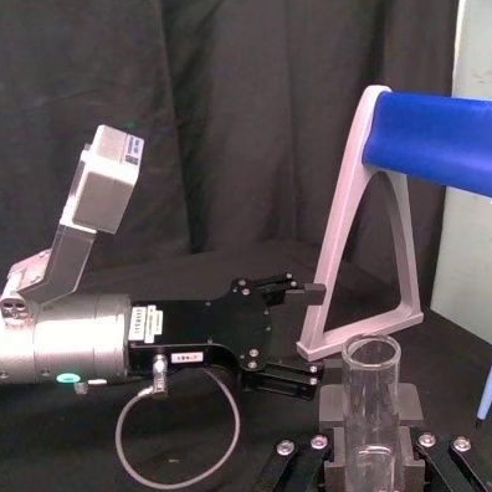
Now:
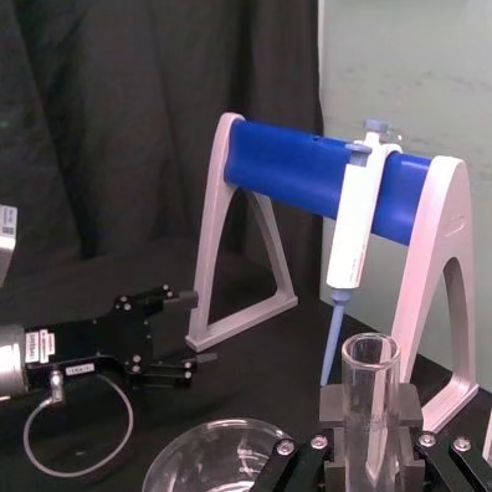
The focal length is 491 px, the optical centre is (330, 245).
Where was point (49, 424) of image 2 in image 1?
[144, 421]
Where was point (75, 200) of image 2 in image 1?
[190, 192]
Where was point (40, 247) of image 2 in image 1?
[150, 236]
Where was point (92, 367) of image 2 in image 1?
[201, 356]
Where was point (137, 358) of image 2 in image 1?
[254, 352]
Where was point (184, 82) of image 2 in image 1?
[312, 76]
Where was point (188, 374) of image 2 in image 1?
[313, 380]
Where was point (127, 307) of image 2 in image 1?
[245, 292]
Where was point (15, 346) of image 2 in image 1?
[120, 317]
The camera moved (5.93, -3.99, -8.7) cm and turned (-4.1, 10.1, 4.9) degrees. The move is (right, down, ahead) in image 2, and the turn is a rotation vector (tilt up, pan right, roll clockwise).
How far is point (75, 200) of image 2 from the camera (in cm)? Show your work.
Same point in image 1: (190, 192)
Lens distortion: small
With the camera's turn undone = (190, 192) rotated by (4.1, -10.1, -4.9) degrees = (82, 168)
Parallax in y = 168 - 200 = -32 px
Pixels from centre = 168 - 245 = -77 px
Depth = (focal length × move down - pixels from centre × move ahead) / parallax = (491 × (-3.99) - (-77) × (-8.7)) / (-32) = (-1959.09 - 669.9) / (-32) = -2628.99 / (-32) = 82.2 cm
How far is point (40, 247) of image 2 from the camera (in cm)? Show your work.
Same point in image 1: (150, 236)
Lens distortion: small
With the camera's turn undone = (150, 236) rotated by (4.1, -10.1, -4.9) degrees = (42, 219)
Parallax in y = 219 - 247 = -28 px
Pixels from centre = 219 - 245 = -26 px
Depth = (focal length × move down - pixels from centre × move ahead) / parallax = (491 × (-3.99) - (-26) × (-8.7)) / (-28) = (-1959.09 - 226.2) / (-28) = -2185.29 / (-28) = 78.0 cm
